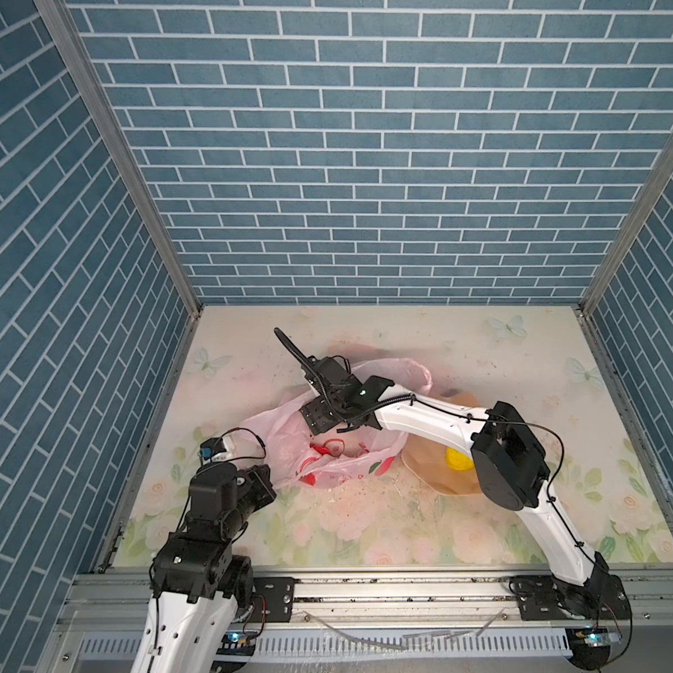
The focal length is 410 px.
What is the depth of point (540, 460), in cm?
59.6
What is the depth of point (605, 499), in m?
0.875
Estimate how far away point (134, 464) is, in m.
0.969
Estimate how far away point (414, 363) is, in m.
0.783
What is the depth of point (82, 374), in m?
0.787
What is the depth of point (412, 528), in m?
0.839
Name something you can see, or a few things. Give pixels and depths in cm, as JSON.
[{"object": "aluminium base rail", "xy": [105, 600], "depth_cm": 76.3}]
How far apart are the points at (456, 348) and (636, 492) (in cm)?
52.5
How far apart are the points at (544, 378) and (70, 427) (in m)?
1.052
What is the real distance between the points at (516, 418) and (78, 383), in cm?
78.3
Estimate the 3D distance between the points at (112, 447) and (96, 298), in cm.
32.0
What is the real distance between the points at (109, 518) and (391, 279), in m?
0.888
